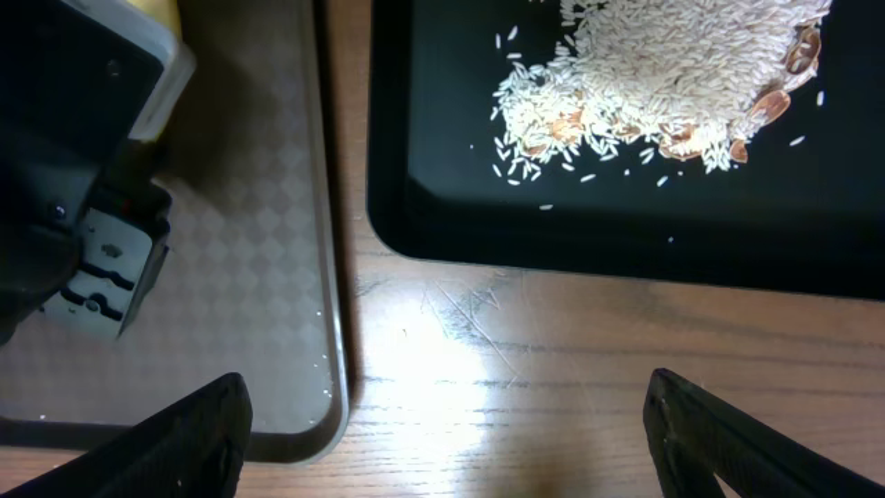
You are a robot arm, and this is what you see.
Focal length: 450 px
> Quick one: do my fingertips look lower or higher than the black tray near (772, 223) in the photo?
Lower.
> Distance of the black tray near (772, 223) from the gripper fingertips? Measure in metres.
Roughly 0.212m.
